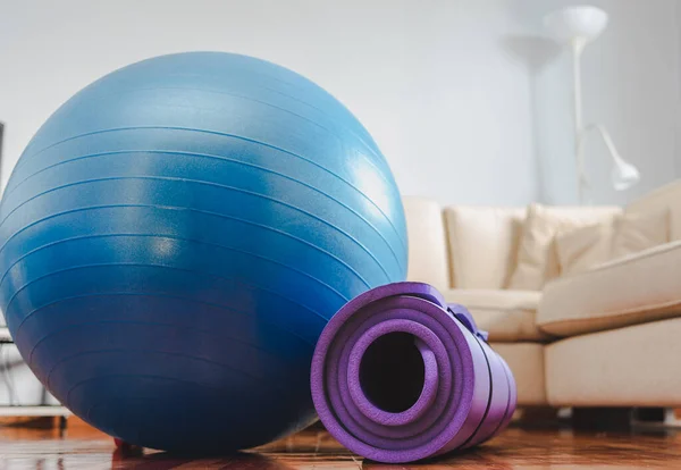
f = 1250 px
* **the couch backrest at x=461, y=243 depth from viewpoint:** 16ft
* **farther from lens, the couch seat cushion at x=502, y=312 or the couch cushion at x=544, y=238:** the couch cushion
* **the spot at pixel x=174, y=100 or the spot at pixel x=423, y=257 nearer camera:** the spot at pixel x=174, y=100
* **the spot at pixel x=24, y=231 depth from viewpoint:** 9ft
* **lens-to-spot at pixel x=131, y=243 distance:** 9ft
